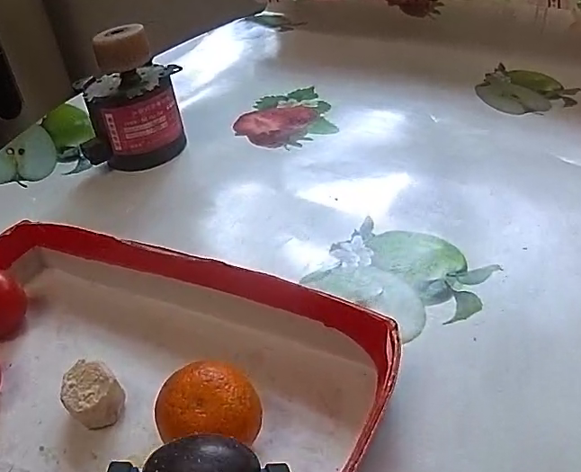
1. Could you tell me how far apart the surface at 580,180 and the surface at 66,328 really are?
roughly 12.0 inches
2. I want to know how far the surface at 66,328 is from the camera.
Looks like 9.5 inches.
3. I'd like to know the distance between the surface at 555,375 and the surface at 390,322.
Approximately 3.1 inches.
4. How far does the surface at 555,375 lie from the point of view of this shot?
8.1 inches or so.
5. how far away is the surface at 397,218 from the camera in this shot
It's roughly 11.4 inches from the lens.
6. Please tell me the depth of the surface at 580,180 as seen from the camera.
Depth: 12.2 inches.
7. Determine whether the surface at 287,340 is positioned farther from the camera than the surface at 377,96. (Y/N)
N
8. Less than 10 inches from the camera: is that where the surface at 390,322 is? (Y/N)
Y
